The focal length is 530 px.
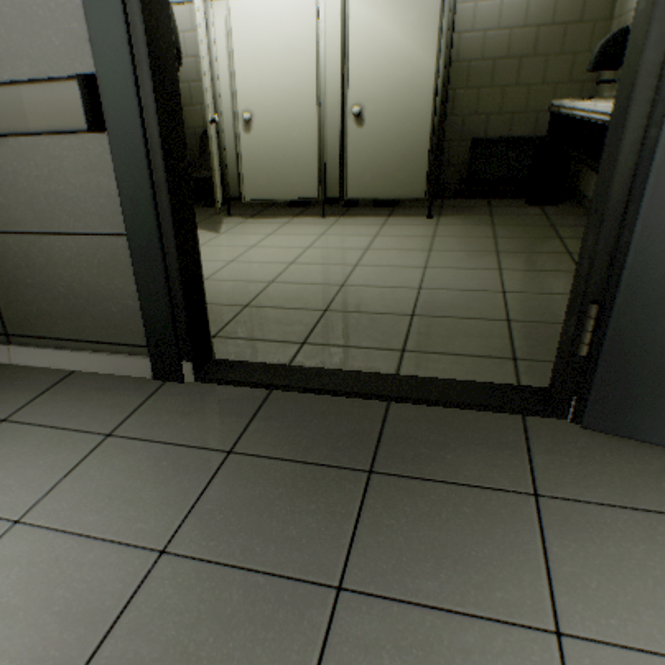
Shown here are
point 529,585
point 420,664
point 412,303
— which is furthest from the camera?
point 412,303

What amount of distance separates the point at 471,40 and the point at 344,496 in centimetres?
586

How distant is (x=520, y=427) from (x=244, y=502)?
1.06 m

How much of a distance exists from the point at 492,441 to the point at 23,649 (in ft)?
5.08

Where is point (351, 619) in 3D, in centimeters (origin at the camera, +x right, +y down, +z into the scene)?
(4, 68, 117)

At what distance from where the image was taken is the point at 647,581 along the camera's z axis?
1.31 meters

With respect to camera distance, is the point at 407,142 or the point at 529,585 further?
the point at 407,142

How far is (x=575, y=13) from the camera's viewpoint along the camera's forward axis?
5.89 meters

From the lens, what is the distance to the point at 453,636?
1.14 m

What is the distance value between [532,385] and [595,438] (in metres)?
0.40

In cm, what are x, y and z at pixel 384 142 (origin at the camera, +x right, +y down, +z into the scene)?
(46, -177, 548)

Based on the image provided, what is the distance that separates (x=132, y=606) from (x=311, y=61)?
5239 mm

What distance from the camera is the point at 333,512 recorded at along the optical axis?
1.52 m

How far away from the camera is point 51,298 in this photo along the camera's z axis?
2.34 metres

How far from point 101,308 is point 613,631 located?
85.0 inches

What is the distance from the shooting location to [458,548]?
1.39 m

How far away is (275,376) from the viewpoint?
7.57 ft

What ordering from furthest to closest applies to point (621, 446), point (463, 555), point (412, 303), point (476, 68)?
point (476, 68) > point (412, 303) > point (621, 446) > point (463, 555)

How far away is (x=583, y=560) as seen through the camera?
53.9 inches

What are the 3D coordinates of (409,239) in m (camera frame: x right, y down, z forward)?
(0.63, -0.76, 4.81)

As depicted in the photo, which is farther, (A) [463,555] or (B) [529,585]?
(A) [463,555]

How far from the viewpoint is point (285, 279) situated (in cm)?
379

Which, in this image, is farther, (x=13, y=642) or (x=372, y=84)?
(x=372, y=84)
